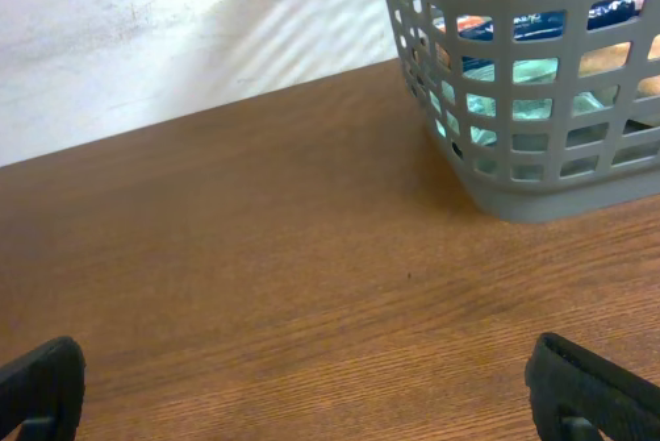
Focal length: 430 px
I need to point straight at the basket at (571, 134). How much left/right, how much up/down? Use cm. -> 14.8 centimetres to the right, 0.1 centimetres up
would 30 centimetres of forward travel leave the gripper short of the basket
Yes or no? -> No
